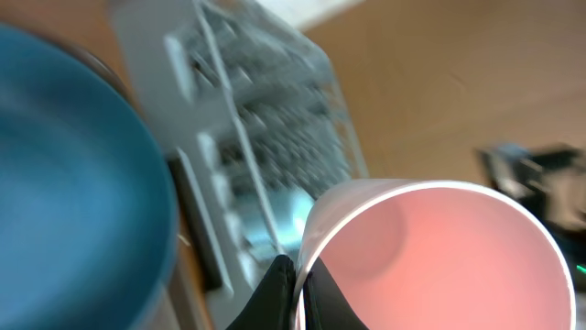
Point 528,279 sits 4 inches from the camera.
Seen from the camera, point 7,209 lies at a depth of 7 inches.
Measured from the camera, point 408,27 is 31 inches away.
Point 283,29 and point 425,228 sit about 17 inches from each other.
